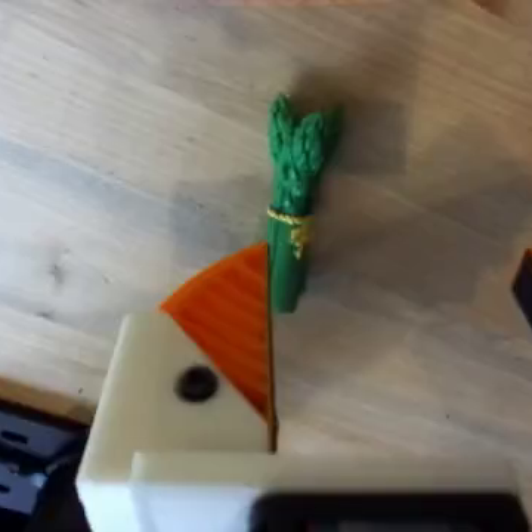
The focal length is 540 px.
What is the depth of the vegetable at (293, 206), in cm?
26.5
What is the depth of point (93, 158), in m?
0.261
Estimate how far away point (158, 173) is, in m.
0.267
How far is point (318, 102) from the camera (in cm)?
26.3
